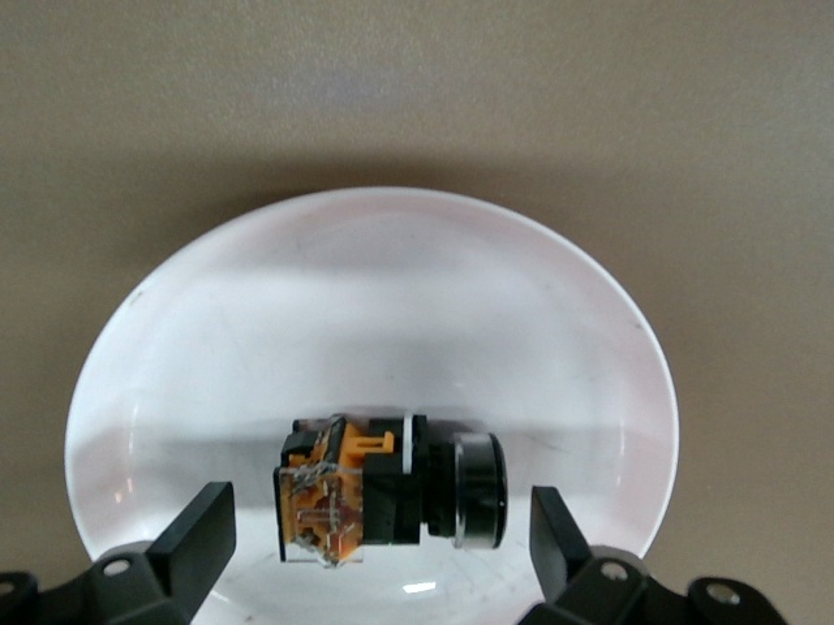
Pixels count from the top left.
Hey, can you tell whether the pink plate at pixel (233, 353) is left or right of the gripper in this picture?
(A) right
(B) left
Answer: (B)
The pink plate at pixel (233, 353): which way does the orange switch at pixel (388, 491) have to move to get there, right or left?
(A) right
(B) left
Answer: (B)
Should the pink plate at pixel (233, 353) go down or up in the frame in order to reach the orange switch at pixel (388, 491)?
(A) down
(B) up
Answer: (A)
